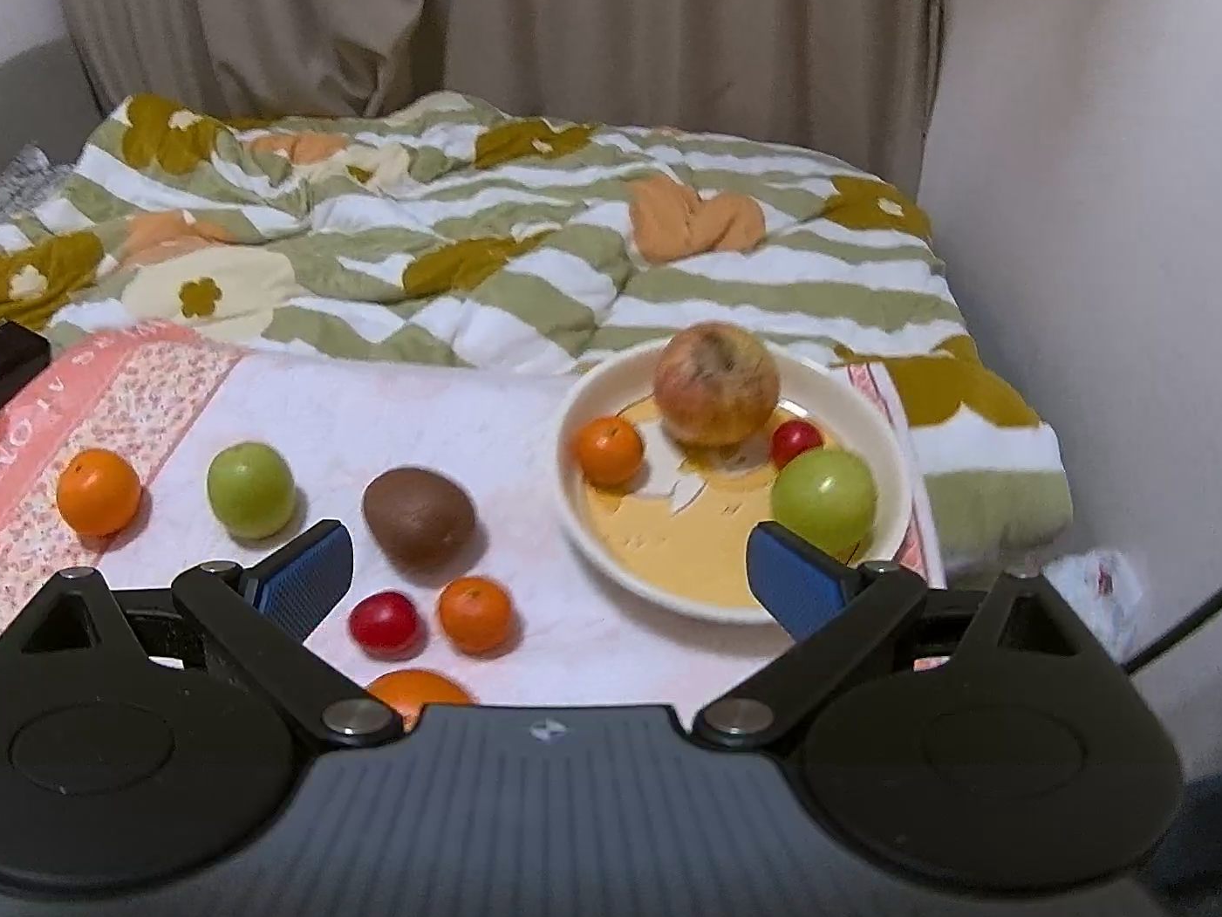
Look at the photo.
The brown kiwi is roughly 50 millimeters across.
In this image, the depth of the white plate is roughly 393 millimeters.
